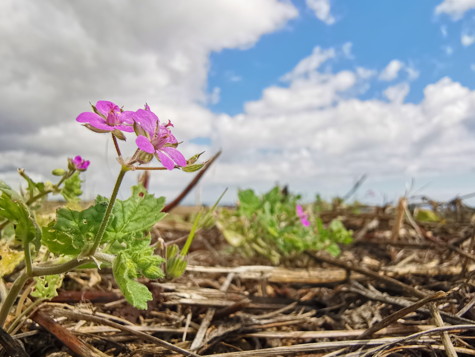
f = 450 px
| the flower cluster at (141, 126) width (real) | 3 centimeters |
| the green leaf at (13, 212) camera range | 12 centimeters |
